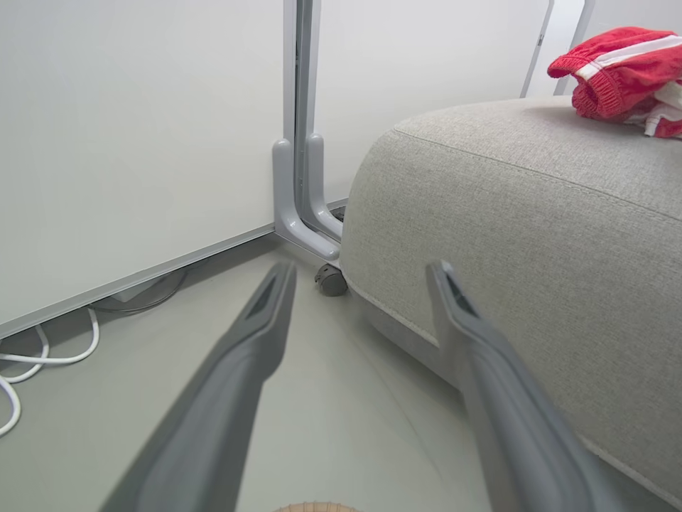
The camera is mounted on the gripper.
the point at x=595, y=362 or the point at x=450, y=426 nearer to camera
The point at x=595, y=362.

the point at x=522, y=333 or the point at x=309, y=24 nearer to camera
The point at x=522, y=333.

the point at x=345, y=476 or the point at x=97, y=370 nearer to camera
The point at x=345, y=476.

